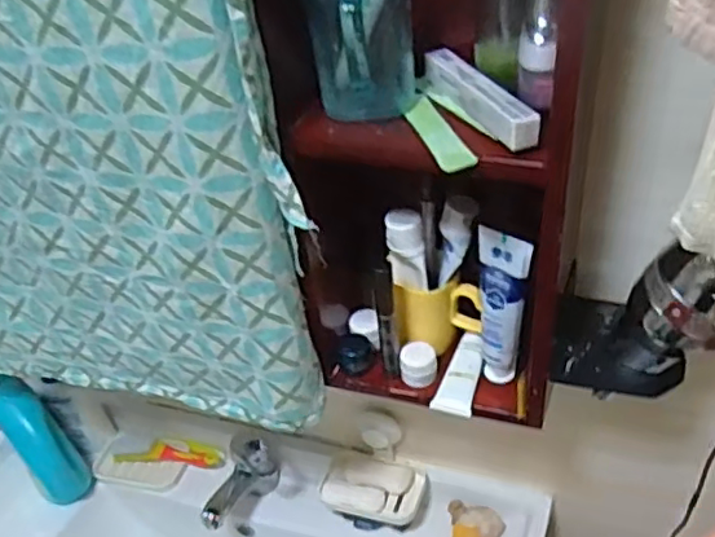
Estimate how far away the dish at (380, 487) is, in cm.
96.8
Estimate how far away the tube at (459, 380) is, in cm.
70.8
